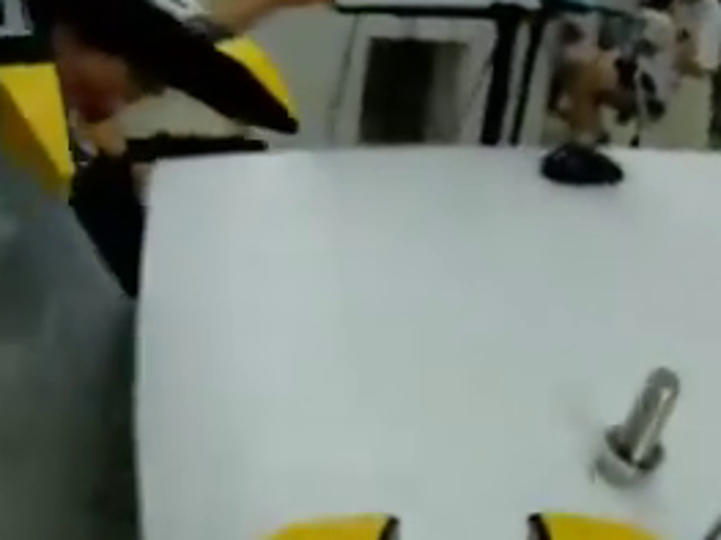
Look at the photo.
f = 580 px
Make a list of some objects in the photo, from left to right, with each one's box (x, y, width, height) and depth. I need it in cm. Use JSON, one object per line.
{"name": "black computer mouse", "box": [540, 143, 85, 43], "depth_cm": 64.2}
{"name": "silver metal bolt", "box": [598, 367, 82, 115], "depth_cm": 29.4}

